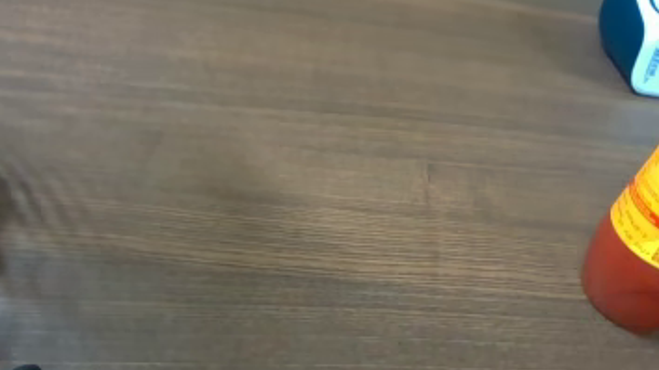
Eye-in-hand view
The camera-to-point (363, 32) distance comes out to 20.1 inches.
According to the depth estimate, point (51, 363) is 10.3 inches from the camera.
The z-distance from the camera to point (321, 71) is 18.0 inches.
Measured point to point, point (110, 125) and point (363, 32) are 8.9 inches apart.
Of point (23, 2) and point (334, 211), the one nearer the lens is point (334, 211).
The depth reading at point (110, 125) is 15.0 inches.
